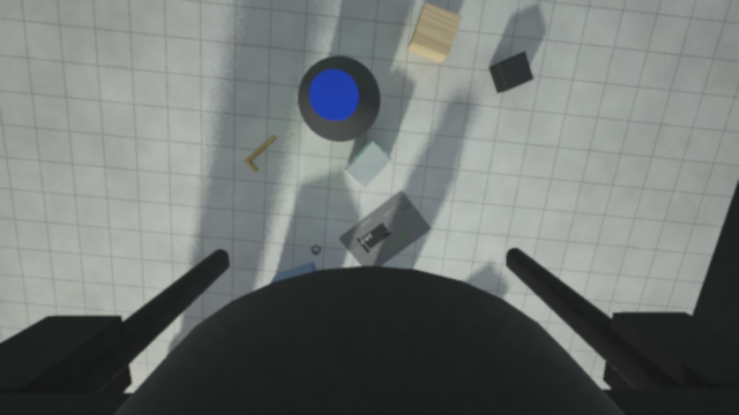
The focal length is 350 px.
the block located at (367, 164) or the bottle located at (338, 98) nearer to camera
the bottle
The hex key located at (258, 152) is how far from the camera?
~359 mm
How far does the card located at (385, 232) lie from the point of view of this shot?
~383 mm
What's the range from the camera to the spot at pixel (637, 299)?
~404 mm
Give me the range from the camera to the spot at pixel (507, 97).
~352 mm
